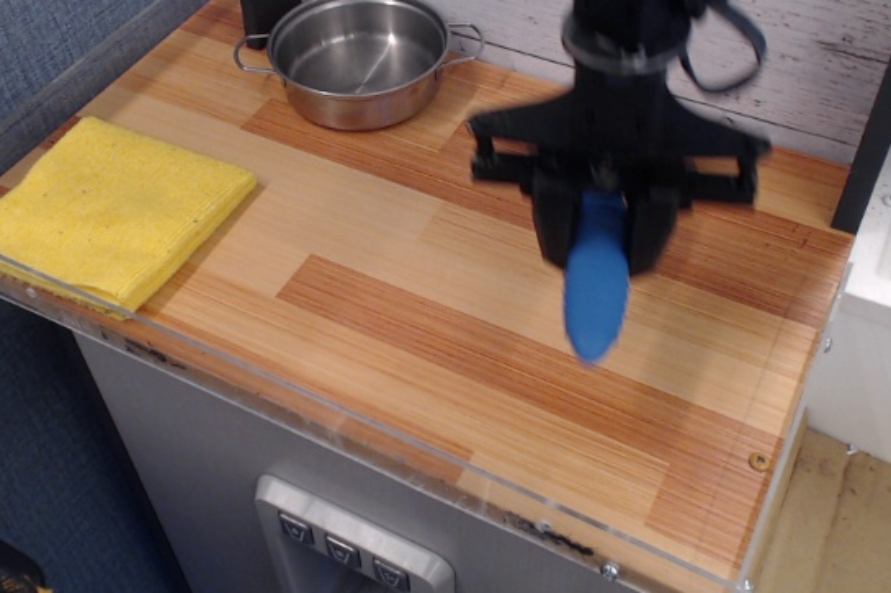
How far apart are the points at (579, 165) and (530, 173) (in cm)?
1.8
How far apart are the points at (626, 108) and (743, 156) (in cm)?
4.5
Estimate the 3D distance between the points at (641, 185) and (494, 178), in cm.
5.3
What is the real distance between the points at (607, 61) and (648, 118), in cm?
3.3
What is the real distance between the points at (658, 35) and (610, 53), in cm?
1.5
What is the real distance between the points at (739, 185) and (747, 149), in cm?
1.7
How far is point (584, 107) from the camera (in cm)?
32.6
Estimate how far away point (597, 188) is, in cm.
36.1
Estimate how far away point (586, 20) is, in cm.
30.8
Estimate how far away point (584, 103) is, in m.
0.325
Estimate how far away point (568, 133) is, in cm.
34.7
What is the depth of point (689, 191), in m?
0.354
